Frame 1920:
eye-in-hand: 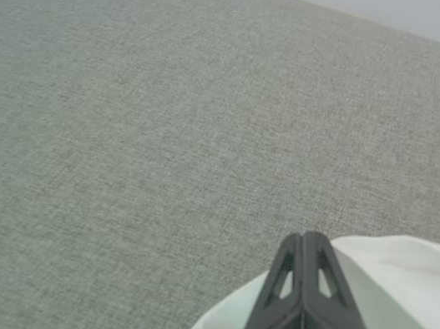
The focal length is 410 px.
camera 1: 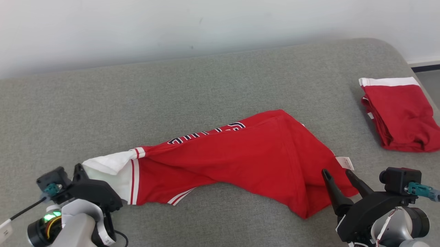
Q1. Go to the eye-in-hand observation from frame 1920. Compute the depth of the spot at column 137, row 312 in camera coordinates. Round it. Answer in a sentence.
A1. The distance from the camera to the spot at column 137, row 312 is 0.13 m.

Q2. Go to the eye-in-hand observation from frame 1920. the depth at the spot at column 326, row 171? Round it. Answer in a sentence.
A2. The camera's distance to the spot at column 326, row 171 comes out to 0.17 m.

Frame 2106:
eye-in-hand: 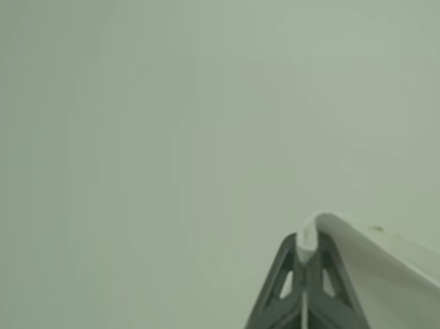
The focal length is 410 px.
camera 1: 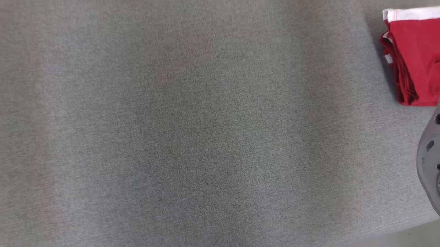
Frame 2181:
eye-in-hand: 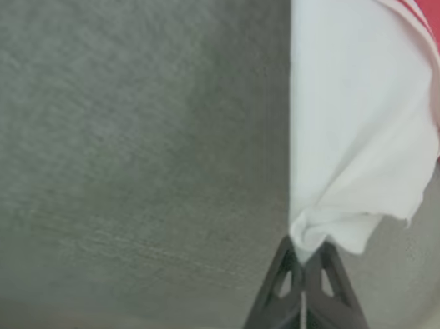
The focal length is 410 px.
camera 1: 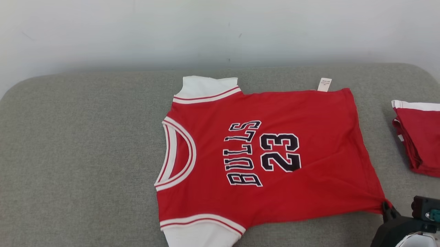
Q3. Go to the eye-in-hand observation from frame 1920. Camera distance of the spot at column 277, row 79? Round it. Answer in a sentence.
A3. Measured from the camera, the spot at column 277, row 79 is 0.22 m away.

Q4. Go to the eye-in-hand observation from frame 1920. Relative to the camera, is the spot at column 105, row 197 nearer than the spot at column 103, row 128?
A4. yep

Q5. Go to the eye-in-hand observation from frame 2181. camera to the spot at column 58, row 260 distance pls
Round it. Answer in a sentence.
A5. The spot at column 58, row 260 sits 0.13 m from the camera.

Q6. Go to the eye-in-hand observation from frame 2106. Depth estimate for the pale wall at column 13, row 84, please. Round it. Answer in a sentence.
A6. The camera is separated from the pale wall at column 13, row 84 by 0.39 m.

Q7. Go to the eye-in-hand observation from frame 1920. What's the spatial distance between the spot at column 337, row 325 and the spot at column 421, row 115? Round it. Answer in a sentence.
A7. As the crow flies, the spot at column 337, row 325 to the spot at column 421, row 115 is 0.17 m.

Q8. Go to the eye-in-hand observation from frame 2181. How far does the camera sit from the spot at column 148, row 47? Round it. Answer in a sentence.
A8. The camera's distance to the spot at column 148, row 47 comes out to 0.13 m.

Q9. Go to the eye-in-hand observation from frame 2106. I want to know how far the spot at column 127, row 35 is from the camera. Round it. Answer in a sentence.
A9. The estimated depth of the spot at column 127, row 35 from the camera is 0.41 m.

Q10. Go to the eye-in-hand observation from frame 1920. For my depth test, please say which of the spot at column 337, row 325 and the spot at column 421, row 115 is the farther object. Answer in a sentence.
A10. Of the spot at column 337, row 325 and the spot at column 421, row 115, the one with the larger depth is the spot at column 421, row 115.

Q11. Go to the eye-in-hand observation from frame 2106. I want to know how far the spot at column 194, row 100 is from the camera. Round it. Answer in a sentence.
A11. The spot at column 194, row 100 appears at a camera distance of 0.39 m.

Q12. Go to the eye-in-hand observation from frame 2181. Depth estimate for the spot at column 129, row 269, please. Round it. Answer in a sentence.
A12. In camera coordinates, the spot at column 129, row 269 has a depth of 0.14 m.

